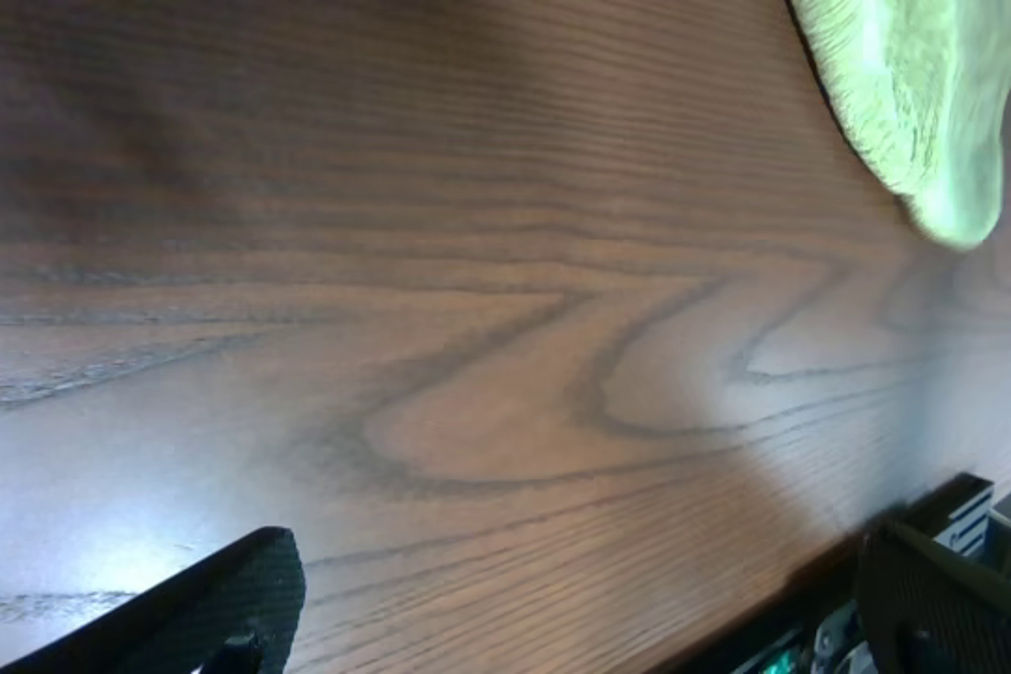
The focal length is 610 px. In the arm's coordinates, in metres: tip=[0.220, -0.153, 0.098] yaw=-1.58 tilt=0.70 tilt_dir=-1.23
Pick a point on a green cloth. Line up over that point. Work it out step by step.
Green cloth: at (914, 57)
Where the gripper would land: (333, 382)
Gap right in the image ≈ 0.316 m
Gap up in the image ≈ 0.131 m
Image right, in the arm's axes = (cos(yaw), sin(yaw)) = (cos(-1.58), sin(-1.58)) = (-0.009, -1.000)
Image up, in the arm's axes = (-sin(yaw), cos(yaw)) = (1.000, -0.009)
Move = gap right * image right + gap up * image up = 0.316 * (-0.009, -1.000) + 0.131 * (1.000, -0.009) = (0.128, -0.317) m
New position = tip + move = (0.220, -0.153) + (0.128, -0.317) = (0.348, -0.470) m
Length of the move = sqrt(0.128^2 + (-0.317)^2) = 0.342 m
Already lined up (within 0.02 m)? 0.342 >= 0.02, so no
